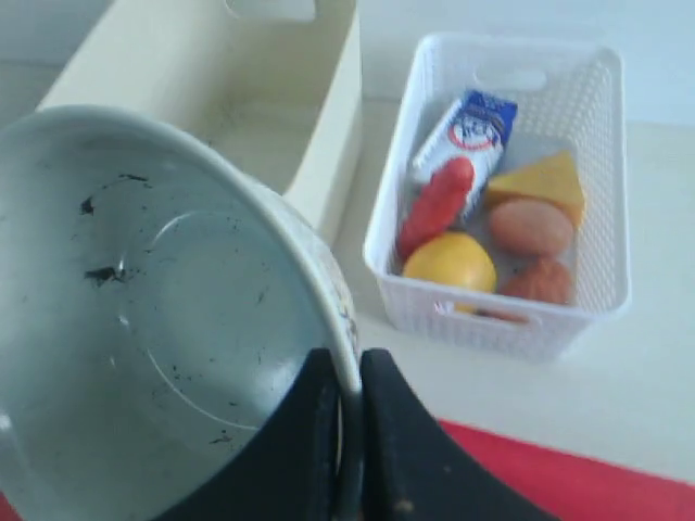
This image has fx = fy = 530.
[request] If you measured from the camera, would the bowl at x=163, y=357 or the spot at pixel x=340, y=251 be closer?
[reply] the bowl at x=163, y=357
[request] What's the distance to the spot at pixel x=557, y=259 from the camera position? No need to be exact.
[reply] approximately 384 mm
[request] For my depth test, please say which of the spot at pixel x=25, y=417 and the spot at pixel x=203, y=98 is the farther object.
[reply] the spot at pixel x=203, y=98
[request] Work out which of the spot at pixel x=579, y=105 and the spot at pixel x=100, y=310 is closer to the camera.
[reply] the spot at pixel x=100, y=310
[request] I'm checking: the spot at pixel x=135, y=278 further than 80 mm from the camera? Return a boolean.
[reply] true
